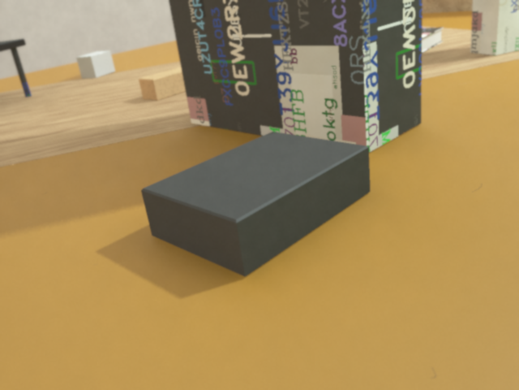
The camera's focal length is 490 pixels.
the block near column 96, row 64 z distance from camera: 68.0 centimetres
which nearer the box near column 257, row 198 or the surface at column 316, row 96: the box near column 257, row 198
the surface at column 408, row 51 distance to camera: 28.8 centimetres
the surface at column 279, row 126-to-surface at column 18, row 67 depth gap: 27.2 centimetres
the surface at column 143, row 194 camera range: 21.0 centimetres
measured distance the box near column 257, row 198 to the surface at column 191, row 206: 2.5 centimetres
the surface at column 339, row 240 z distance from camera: 19.6 centimetres
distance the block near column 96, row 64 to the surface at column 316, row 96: 48.6 centimetres
